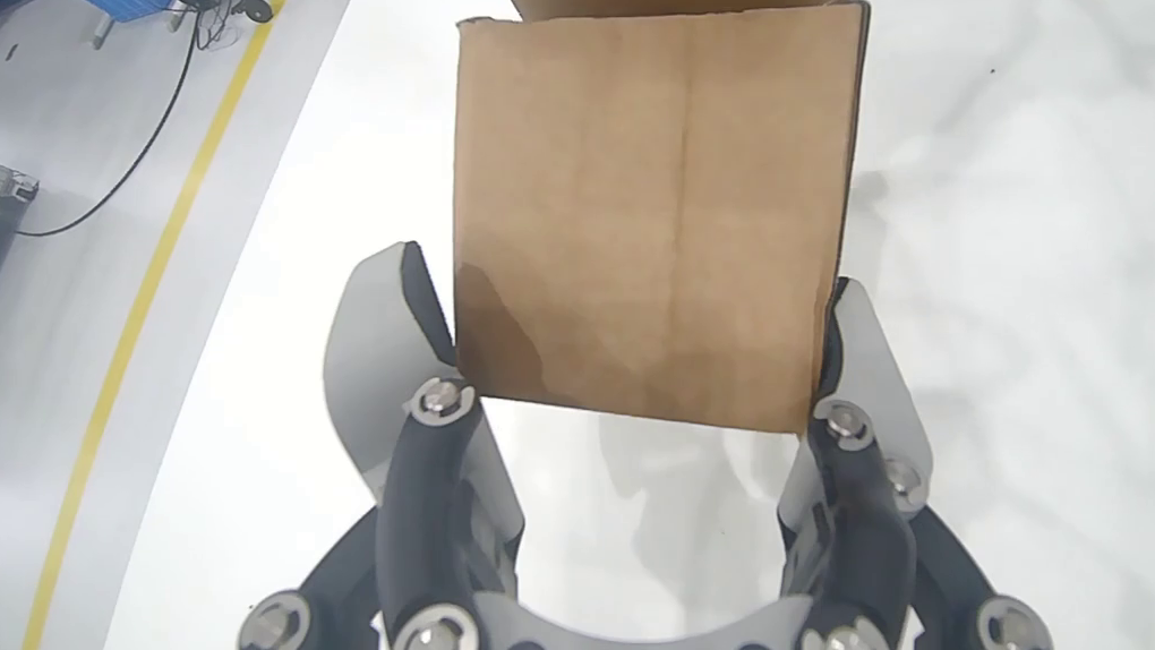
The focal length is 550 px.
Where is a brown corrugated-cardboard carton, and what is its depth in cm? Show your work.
Location: (655, 139)
Edge pixels: (455, 151), (852, 151)
Span in pixels = 852 − 455 = 397 px
Physical span ≈ 8.5 cm
Depth = focal length × physical span / span in pixels = 550 × 8.5 / 397 = 11.8 cm
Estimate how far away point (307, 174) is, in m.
0.314
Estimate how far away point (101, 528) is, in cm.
122.0
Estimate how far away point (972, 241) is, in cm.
18.3
